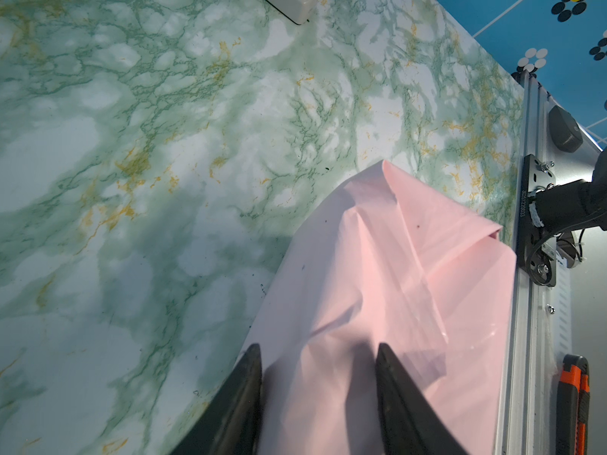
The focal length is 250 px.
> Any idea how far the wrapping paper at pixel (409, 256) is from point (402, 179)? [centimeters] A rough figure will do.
A string stretched from the wrapping paper at pixel (409, 256) to point (402, 179) would measure 4 cm.
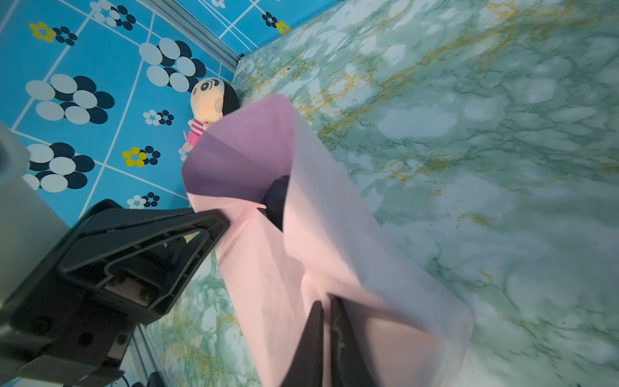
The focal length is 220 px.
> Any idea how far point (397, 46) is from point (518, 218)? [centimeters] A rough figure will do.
A string stretched from point (397, 46) to point (518, 218) would measure 24 cm.
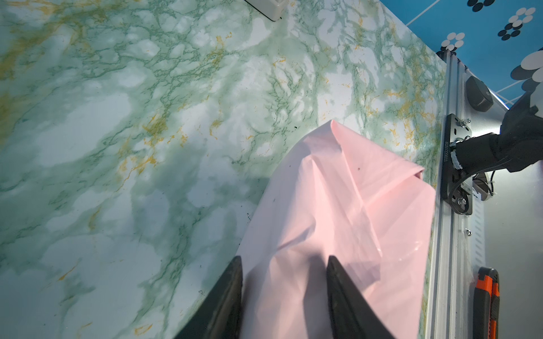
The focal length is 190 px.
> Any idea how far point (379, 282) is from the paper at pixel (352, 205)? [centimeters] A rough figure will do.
A string stretched from point (379, 282) to the paper at pixel (352, 205) would measure 4 cm.
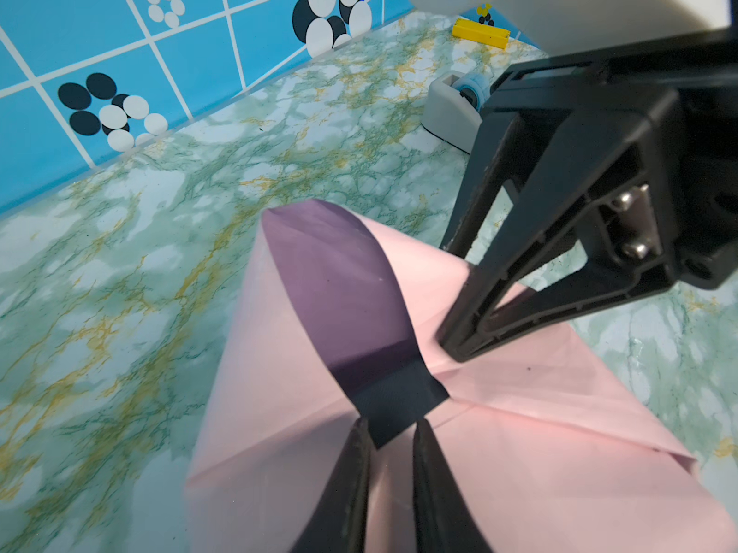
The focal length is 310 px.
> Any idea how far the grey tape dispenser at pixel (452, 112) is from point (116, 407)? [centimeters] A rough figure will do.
A string stretched from the grey tape dispenser at pixel (452, 112) to point (116, 407) would measure 39 cm.
